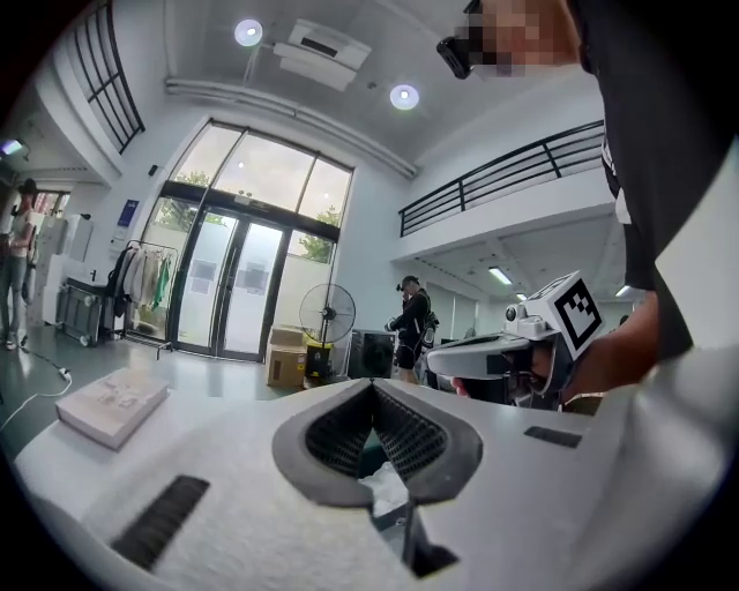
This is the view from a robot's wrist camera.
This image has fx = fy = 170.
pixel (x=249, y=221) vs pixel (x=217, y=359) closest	pixel (x=217, y=359)
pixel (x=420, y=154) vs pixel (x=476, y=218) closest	pixel (x=476, y=218)
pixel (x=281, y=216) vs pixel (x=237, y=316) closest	pixel (x=237, y=316)
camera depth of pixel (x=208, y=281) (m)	2.29
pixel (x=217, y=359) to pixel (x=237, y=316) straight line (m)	0.80
